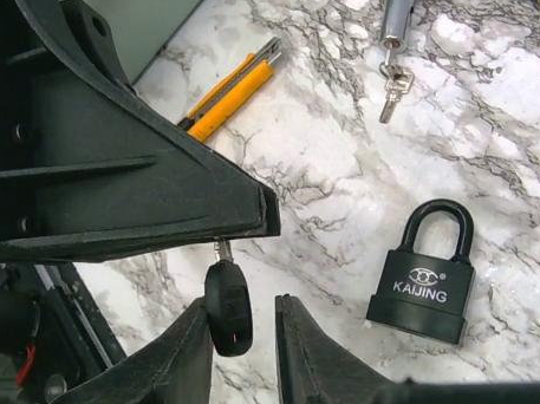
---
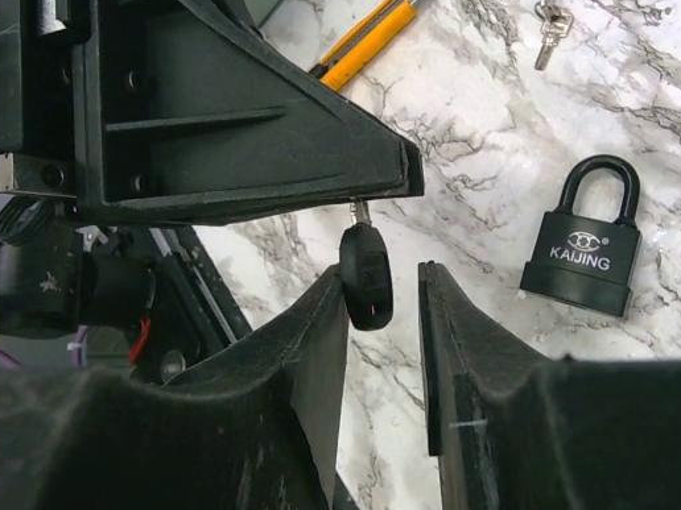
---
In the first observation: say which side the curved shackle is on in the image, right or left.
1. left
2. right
2. right
